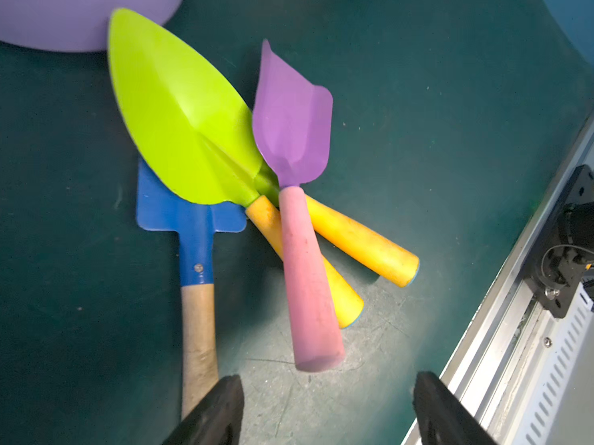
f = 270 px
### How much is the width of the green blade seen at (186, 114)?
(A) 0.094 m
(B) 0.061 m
B

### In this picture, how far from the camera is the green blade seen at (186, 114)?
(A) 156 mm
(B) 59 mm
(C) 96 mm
A

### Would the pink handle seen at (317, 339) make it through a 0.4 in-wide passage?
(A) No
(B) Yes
A

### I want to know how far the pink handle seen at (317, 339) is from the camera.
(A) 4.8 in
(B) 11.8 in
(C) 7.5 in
A

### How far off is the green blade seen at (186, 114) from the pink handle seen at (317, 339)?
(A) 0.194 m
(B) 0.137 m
B

